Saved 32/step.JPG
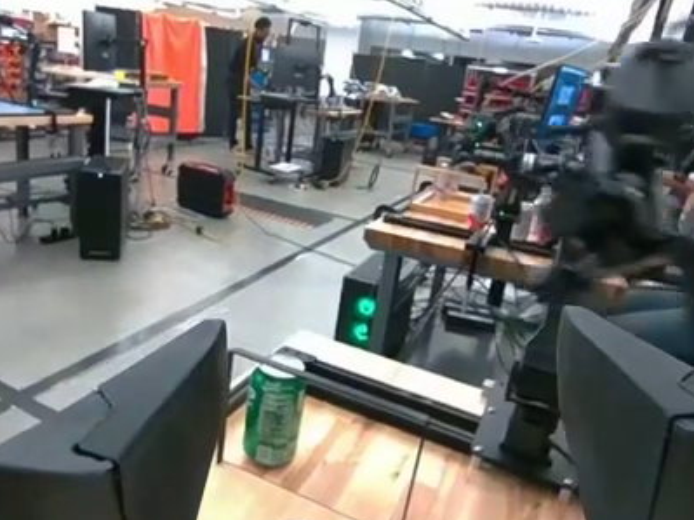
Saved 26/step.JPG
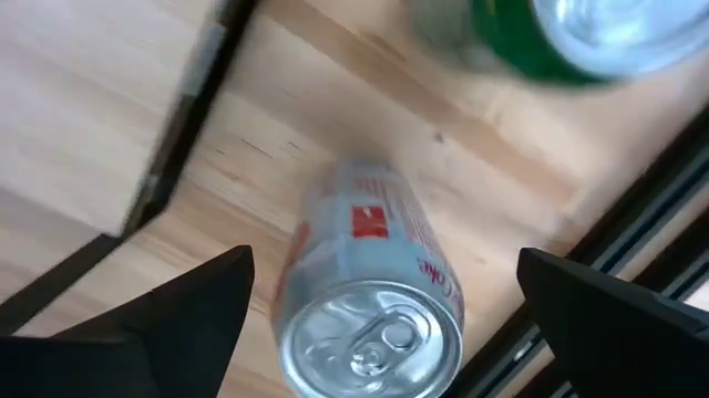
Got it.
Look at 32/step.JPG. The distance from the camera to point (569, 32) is 4.8 meters.
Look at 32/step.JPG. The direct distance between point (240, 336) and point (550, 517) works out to 2.2 meters.
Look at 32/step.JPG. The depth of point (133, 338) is 2.6 meters.
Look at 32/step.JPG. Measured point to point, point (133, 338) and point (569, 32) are 4.3 meters apart.
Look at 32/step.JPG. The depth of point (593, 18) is 4.8 meters.
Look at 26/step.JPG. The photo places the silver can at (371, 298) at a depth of 0.1 meters.
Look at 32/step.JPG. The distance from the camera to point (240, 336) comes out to 2.8 meters.
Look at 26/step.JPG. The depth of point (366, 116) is 0.2 meters.
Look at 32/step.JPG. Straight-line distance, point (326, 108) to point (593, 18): 2.4 meters.
